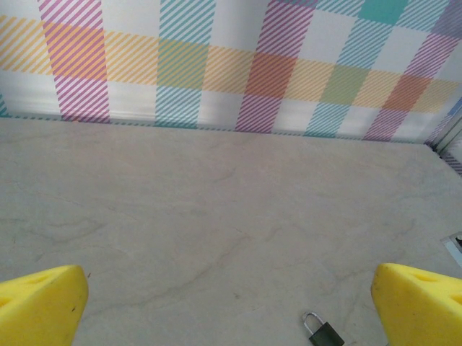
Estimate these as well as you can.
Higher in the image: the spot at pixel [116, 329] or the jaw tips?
The jaw tips
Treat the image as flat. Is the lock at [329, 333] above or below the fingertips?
Below
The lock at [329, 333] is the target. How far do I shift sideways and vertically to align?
120 millimetres right / 240 millimetres down
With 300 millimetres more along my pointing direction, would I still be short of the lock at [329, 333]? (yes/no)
No
